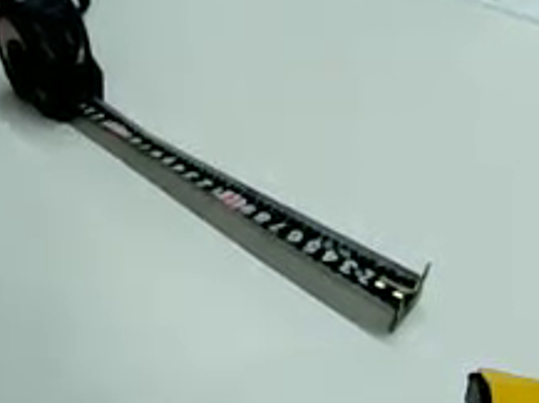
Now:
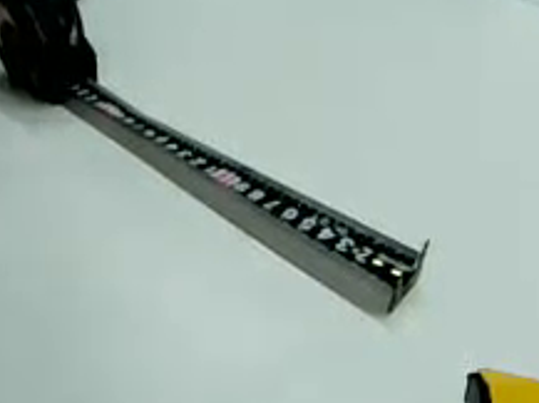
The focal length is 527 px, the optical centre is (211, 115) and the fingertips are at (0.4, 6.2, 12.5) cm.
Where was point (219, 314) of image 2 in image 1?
[225, 332]
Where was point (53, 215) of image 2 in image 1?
[60, 232]
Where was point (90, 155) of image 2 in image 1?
[95, 172]
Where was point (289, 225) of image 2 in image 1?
[294, 247]
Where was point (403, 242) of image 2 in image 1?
[404, 265]
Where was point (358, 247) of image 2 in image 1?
[361, 269]
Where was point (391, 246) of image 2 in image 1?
[392, 269]
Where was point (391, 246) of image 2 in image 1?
[392, 269]
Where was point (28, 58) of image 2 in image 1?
[36, 76]
